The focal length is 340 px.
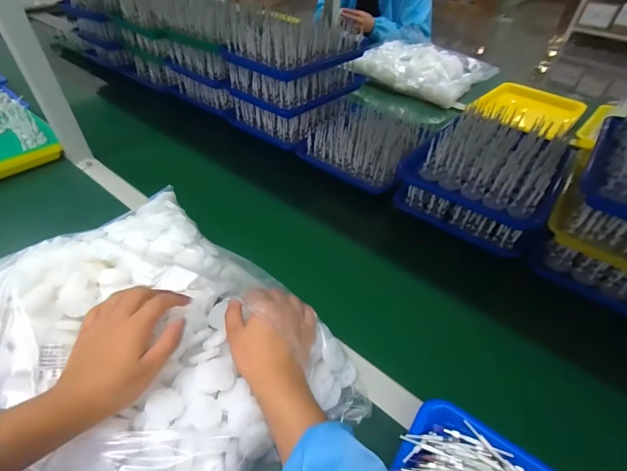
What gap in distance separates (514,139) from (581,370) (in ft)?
1.69

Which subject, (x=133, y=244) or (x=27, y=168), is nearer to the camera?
(x=133, y=244)

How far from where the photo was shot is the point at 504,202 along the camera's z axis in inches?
22.09

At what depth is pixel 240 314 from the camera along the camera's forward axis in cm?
43.2

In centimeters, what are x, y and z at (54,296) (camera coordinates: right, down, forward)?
(-32.5, 7.6, 43.0)

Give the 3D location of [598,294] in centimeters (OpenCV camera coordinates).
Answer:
(48.7, 10.1, 58.6)

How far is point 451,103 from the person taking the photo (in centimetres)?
104.0

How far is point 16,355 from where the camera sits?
1.236 ft

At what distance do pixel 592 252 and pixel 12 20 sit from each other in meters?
1.02

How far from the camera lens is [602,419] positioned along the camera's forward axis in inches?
29.10

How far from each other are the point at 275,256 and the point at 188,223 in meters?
0.34

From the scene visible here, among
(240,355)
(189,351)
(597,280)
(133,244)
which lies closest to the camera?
(240,355)

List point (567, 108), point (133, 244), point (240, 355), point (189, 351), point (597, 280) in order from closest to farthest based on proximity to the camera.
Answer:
point (240, 355), point (189, 351), point (133, 244), point (597, 280), point (567, 108)

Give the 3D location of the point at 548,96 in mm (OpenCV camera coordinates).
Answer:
(706, -416, 1028)

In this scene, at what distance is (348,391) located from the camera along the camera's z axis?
0.42 meters

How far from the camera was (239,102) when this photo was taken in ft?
2.89

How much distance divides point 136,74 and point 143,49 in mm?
100

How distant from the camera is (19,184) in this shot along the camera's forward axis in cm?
70.5

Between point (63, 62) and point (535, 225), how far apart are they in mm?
2019

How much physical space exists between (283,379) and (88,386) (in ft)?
0.60

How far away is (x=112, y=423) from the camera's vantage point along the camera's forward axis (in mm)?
350

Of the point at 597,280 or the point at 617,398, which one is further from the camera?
the point at 617,398

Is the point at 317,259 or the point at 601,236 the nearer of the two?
the point at 601,236
